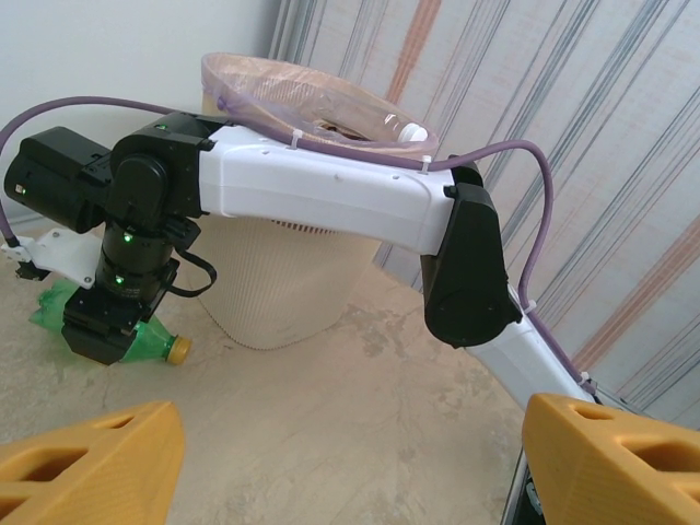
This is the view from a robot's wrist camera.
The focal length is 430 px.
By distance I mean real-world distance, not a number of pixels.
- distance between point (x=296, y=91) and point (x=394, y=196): 376 mm
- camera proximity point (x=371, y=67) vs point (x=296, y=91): Point (x=296, y=91)
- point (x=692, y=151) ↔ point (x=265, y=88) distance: 592 mm
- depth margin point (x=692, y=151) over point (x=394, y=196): 287 mm
